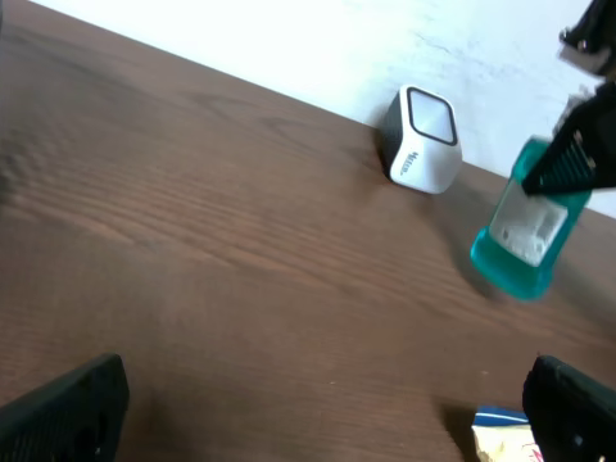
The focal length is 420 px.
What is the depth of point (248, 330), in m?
0.282
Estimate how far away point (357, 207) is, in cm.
44.8
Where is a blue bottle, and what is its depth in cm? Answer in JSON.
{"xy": [519, 244], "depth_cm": 35.8}
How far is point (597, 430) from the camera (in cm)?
7.2
